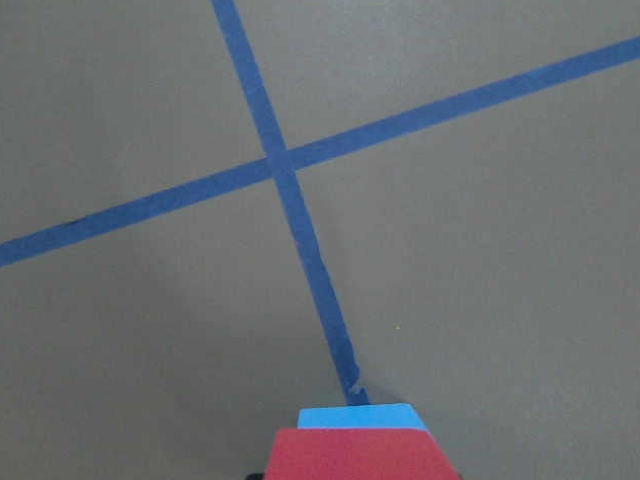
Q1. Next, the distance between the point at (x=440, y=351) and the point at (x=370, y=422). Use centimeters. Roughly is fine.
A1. 5 cm

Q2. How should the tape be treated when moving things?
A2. Avoid scraping or peeling it.

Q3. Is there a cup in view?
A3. No, no cup is visible.

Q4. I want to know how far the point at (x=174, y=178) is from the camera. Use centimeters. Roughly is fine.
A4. 21 cm

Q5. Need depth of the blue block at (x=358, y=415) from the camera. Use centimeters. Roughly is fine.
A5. 19 cm

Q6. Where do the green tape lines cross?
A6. The crossing tape lines are blue, not green, and they meet in the upper part of the photo, left of center.

